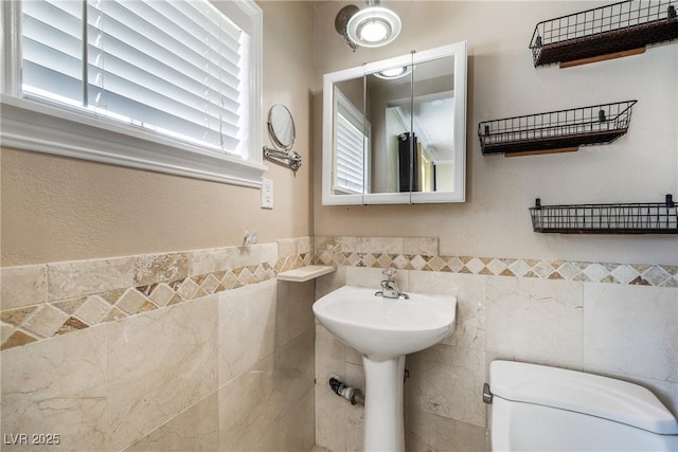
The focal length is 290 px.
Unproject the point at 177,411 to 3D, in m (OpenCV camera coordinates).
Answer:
(-0.49, 0.56, 0.87)

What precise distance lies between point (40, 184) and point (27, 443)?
523mm

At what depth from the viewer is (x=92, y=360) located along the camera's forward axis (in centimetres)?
67

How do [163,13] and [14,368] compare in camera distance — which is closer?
[14,368]

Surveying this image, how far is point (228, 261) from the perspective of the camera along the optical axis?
3.38ft

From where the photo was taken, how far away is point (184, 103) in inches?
36.7

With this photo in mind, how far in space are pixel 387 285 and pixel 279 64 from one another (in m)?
1.13

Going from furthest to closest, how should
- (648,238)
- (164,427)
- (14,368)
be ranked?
(648,238) → (164,427) → (14,368)

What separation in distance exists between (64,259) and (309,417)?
4.54 feet

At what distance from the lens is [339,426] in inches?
59.7

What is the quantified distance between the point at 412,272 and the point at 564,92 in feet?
3.08

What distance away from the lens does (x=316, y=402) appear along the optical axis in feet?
5.16

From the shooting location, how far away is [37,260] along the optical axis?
0.59 meters

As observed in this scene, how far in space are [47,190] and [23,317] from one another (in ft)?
0.86

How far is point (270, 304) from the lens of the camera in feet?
4.08

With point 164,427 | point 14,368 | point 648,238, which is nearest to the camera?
point 14,368

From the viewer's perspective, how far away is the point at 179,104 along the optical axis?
3.01ft

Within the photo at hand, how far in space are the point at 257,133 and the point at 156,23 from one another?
1.45 feet

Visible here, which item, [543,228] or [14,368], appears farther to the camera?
[543,228]

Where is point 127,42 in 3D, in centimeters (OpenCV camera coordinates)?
(-58, -50, 78)

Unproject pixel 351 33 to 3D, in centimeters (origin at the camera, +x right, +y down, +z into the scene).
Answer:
(5, -81, 120)

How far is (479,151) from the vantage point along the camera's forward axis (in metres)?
1.23
